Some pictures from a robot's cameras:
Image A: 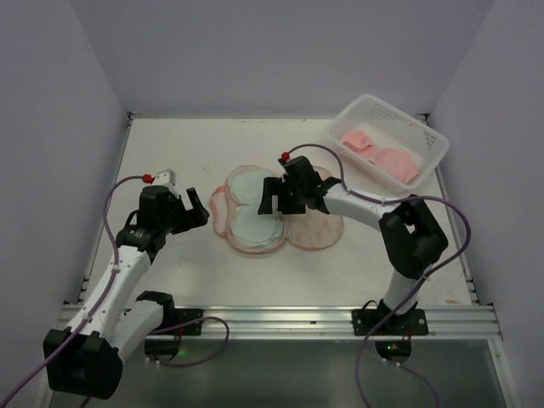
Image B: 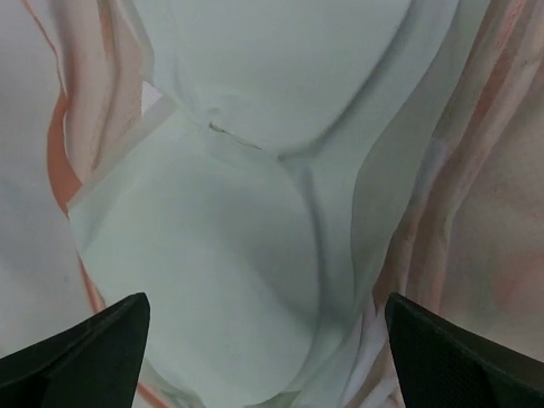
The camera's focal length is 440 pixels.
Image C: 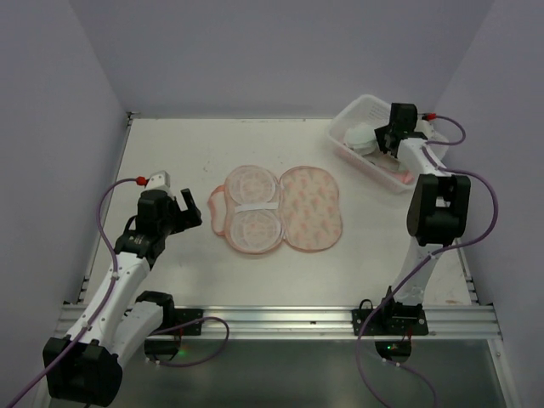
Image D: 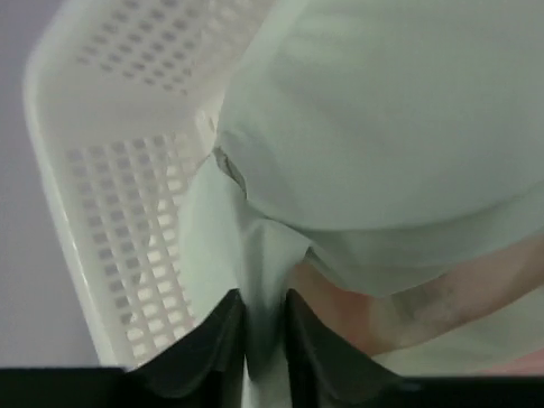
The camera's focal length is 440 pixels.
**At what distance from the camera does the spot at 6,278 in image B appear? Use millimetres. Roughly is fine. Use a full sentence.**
Seen from the camera, the spot at 6,278 in image B lies at a depth of 347 millimetres.

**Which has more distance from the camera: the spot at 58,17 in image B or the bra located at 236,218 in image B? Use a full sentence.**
Given the bra located at 236,218 in image B and the spot at 58,17 in image B, the farther one from the lens is the spot at 58,17 in image B.

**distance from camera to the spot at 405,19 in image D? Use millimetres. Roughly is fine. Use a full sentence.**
The distance from the camera to the spot at 405,19 in image D is 183 millimetres.

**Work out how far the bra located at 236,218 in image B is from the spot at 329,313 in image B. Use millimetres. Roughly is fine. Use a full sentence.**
The segment joining the bra located at 236,218 in image B and the spot at 329,313 in image B has a length of 50 millimetres.

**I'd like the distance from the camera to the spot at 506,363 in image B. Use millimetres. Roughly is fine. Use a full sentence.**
The spot at 506,363 in image B has a depth from the camera of 81 millimetres.

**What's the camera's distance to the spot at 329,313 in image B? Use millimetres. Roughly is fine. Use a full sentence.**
The range from the camera to the spot at 329,313 in image B is 160 millimetres.

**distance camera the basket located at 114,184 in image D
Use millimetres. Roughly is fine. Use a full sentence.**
From the lens, the basket located at 114,184 in image D is about 272 millimetres away.

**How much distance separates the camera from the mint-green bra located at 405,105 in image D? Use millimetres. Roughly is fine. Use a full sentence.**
Seen from the camera, the mint-green bra located at 405,105 in image D lies at a depth of 181 millimetres.

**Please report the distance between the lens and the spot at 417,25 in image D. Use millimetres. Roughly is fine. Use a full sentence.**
Measured from the camera, the spot at 417,25 in image D is 182 millimetres away.

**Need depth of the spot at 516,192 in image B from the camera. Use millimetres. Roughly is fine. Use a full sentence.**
The scene depth at the spot at 516,192 in image B is 157 millimetres.

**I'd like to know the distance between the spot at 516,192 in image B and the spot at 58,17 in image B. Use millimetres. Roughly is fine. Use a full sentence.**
In the real scene, the spot at 516,192 in image B and the spot at 58,17 in image B are separated by 247 millimetres, point to point.

